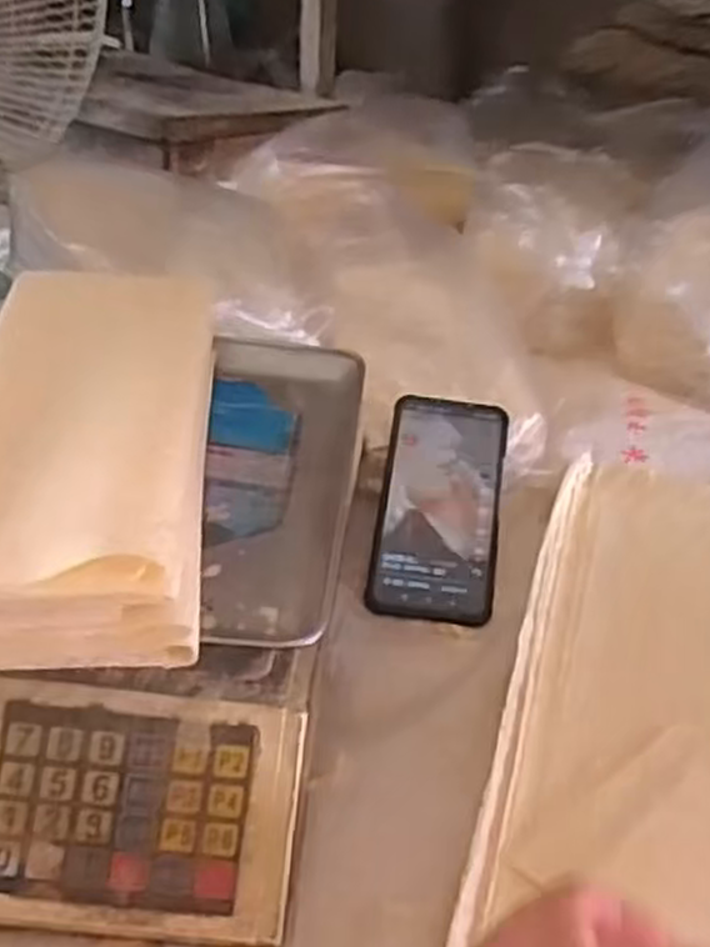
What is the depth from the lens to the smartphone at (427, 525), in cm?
61.9
